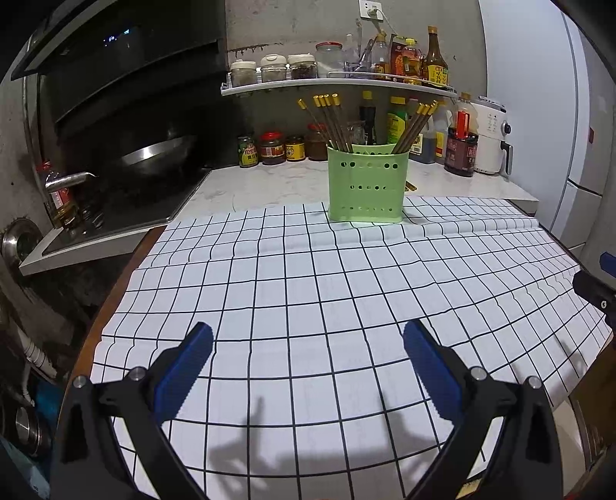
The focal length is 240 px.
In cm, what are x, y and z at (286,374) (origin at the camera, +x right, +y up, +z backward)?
(-2.0, -10.9, -20.4)

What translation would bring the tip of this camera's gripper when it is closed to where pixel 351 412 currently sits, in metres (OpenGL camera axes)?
(0.038, -0.097, -0.041)

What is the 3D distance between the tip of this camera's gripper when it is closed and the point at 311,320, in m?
0.129

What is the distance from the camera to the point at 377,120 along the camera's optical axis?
731 mm

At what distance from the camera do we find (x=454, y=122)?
0.582 meters

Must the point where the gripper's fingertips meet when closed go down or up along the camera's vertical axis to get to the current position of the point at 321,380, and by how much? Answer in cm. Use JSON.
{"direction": "down", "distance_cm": 7.7}

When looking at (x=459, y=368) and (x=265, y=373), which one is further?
(x=265, y=373)

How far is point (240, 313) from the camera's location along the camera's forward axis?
0.267 metres

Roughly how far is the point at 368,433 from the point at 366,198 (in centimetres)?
35.0

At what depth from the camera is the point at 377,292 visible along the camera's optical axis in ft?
0.924

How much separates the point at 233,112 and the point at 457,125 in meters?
0.754

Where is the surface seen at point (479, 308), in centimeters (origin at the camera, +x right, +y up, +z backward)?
(21.8, -6.3, -23.9)

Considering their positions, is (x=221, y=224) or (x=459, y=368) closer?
(x=459, y=368)

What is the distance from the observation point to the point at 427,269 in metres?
0.305

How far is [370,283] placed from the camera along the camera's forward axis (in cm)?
29.6

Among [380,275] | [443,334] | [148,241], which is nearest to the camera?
[443,334]

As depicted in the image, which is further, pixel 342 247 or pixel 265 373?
pixel 342 247

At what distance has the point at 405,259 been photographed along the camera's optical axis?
32.6 centimetres

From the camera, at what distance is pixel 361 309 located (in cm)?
26.3

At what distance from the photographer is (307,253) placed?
1.146ft

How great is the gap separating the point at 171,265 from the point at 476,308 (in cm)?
45.1

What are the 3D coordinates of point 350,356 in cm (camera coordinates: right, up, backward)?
(4.2, -9.5, -21.6)

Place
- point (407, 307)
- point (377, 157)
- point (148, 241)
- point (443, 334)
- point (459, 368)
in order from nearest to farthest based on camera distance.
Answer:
point (459, 368) → point (443, 334) → point (407, 307) → point (377, 157) → point (148, 241)

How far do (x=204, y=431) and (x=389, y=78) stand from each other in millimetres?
911

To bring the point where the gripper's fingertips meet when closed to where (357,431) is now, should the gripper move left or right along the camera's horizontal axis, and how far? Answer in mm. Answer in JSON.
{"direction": "right", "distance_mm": 42}

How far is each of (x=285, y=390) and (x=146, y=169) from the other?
0.650 metres
